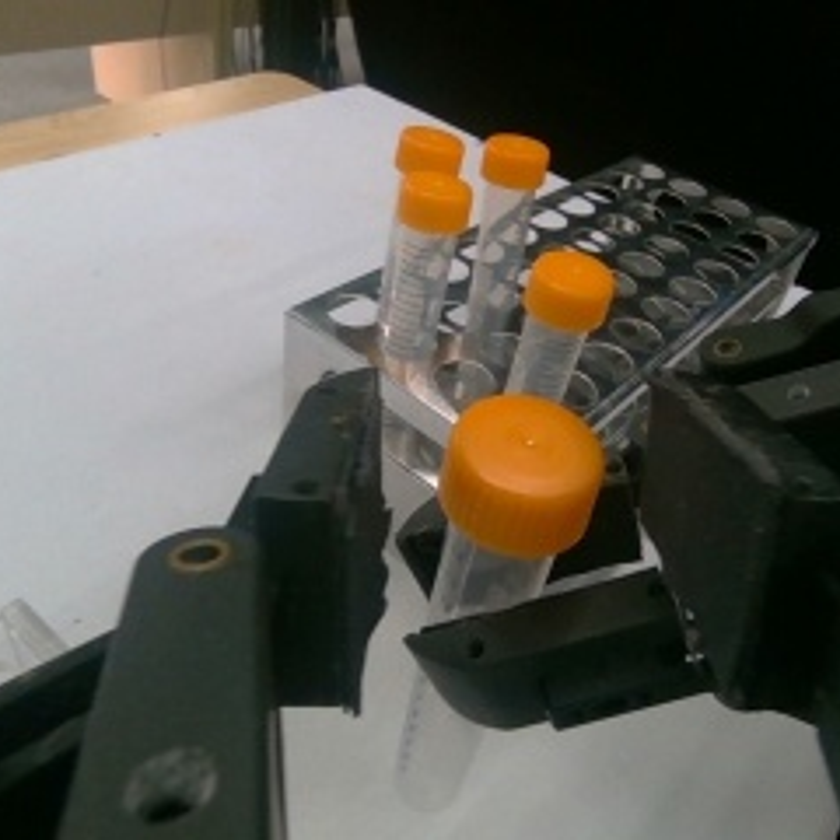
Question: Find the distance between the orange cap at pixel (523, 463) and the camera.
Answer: 10 cm

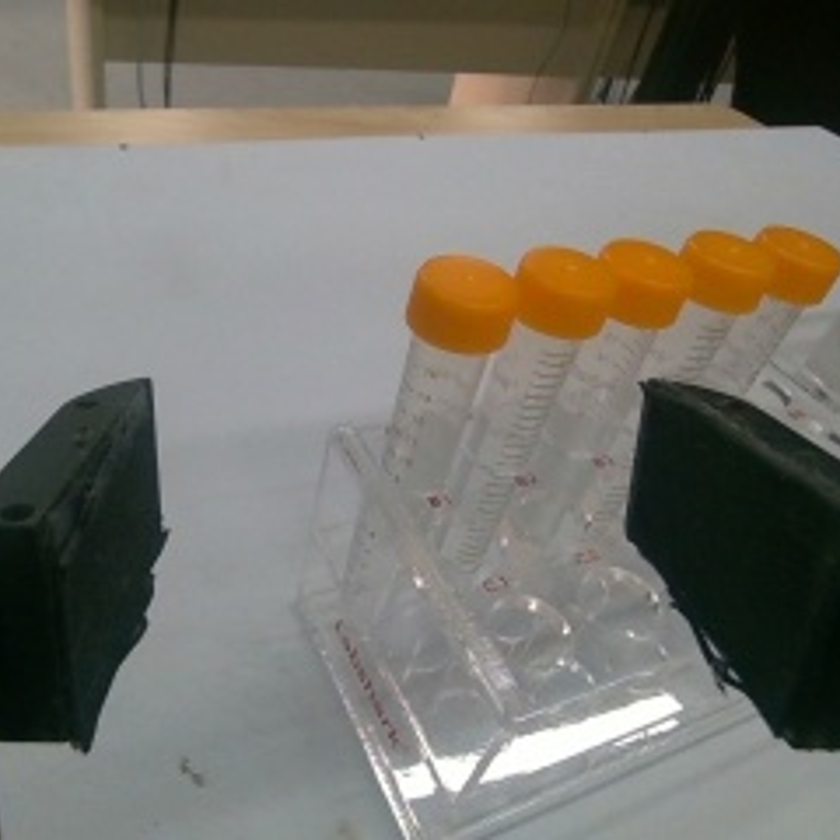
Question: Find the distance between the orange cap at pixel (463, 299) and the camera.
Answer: 14 cm

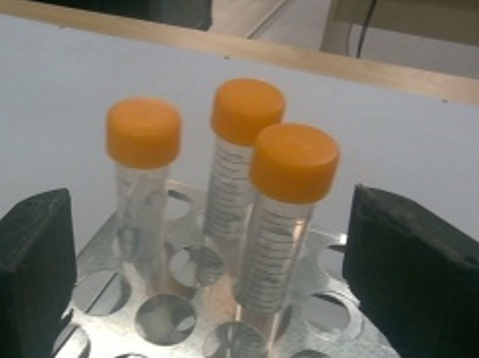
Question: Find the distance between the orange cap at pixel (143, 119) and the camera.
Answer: 12 cm

